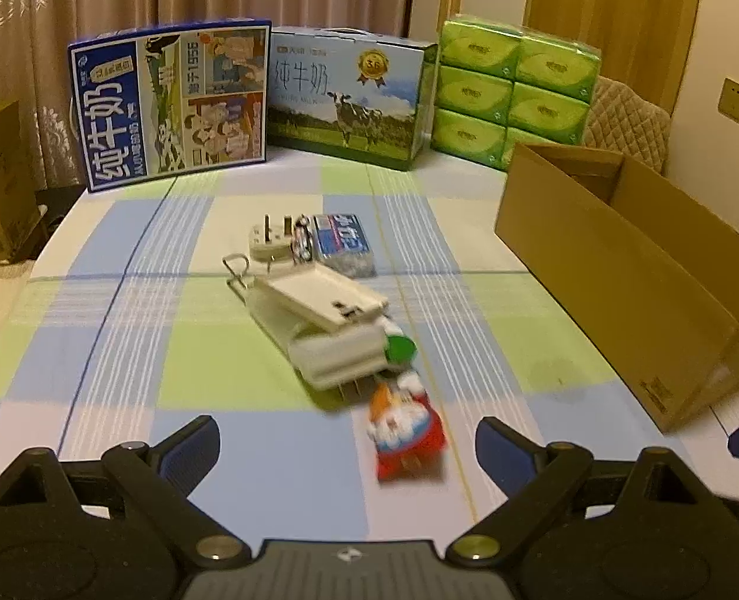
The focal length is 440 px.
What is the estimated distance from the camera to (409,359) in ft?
1.07

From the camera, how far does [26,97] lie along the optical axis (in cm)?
118.3

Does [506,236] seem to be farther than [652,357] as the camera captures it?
Yes

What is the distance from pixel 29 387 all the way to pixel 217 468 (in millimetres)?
190

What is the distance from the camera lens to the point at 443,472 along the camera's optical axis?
28.3 centimetres

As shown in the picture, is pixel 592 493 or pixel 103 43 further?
pixel 103 43

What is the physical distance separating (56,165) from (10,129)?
24.64 inches

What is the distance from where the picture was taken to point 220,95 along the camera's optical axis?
54.4 centimetres

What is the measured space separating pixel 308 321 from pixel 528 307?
0.783ft

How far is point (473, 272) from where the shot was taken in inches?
18.82

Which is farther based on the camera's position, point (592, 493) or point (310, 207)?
point (310, 207)

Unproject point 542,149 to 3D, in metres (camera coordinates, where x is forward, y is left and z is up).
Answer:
(0.485, -0.212, 0.184)

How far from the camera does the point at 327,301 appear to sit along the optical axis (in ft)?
1.22

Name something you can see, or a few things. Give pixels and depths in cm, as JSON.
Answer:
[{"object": "blue packet", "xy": [345, 242], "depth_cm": 44.1}, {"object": "green-lidded jar", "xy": [399, 349], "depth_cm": 32.8}, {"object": "white plug", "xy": [275, 239], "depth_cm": 45.3}]

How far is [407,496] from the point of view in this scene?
266 millimetres

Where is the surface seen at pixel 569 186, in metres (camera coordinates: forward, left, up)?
(0.401, -0.202, 0.115)

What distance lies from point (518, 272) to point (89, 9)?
5.393ft

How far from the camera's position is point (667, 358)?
30.9 cm
